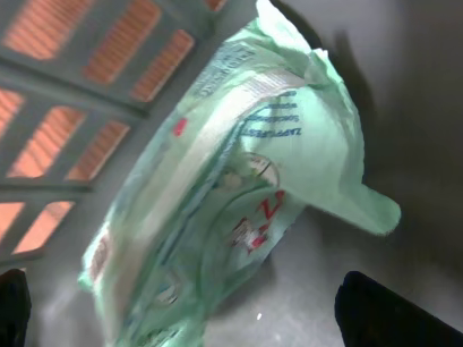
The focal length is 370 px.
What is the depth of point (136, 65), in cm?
10.9
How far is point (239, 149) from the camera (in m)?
0.094
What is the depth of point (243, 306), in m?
0.134
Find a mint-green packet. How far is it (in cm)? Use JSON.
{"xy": [251, 155], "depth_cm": 9.4}
